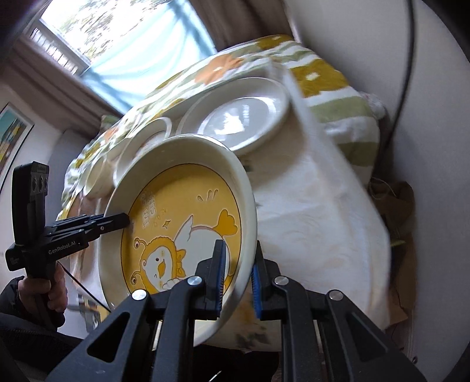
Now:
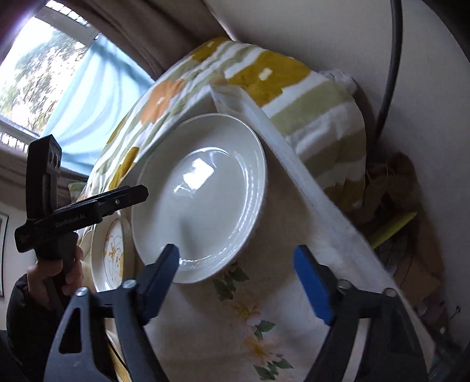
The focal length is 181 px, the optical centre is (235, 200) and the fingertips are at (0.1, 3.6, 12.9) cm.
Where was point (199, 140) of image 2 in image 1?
[246, 93]
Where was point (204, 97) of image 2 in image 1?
[258, 68]
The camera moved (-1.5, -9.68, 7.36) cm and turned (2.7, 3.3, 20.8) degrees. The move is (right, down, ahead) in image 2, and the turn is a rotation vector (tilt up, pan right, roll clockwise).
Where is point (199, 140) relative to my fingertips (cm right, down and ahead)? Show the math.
Match in image 1: (246, 93)
Lens distortion: too large to triangulate
Depth ≈ 19.3 cm
Right of the camera ≈ -4.0 cm
Down from the camera ≈ -6.7 cm
Offset = (right, down, depth) - fingertips = (-4.0, -6.7, 19.3) - (0.1, 3.6, 12.9) = (-4.1, -10.3, 6.4) cm
Between the fingers? no
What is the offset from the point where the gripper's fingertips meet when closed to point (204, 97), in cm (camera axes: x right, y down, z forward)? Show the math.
Match in image 1: (258, 68)
Lens distortion: too large to triangulate
Depth ≈ 18.4 cm
Right of the camera ≈ -3.7 cm
Down from the camera ≈ -12.0 cm
Offset = (right, down, depth) - fingertips = (-3.7, -12.0, 18.4) - (0.1, 3.6, 12.9) = (-3.8, -15.6, 5.5) cm
Between the fingers? no
